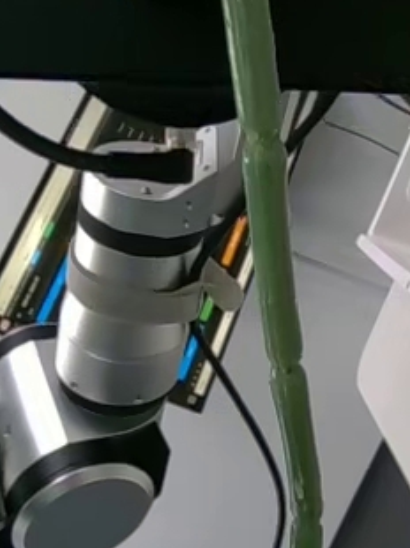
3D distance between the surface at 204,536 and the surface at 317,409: 0.68 m.
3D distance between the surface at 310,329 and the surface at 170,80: 2.45 m.
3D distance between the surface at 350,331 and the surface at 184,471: 0.82 m.
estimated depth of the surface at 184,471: 2.68 m.
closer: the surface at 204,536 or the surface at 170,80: The surface at 170,80.
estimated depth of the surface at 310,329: 2.54 m.
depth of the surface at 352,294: 2.50 m.
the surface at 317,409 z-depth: 2.63 m.
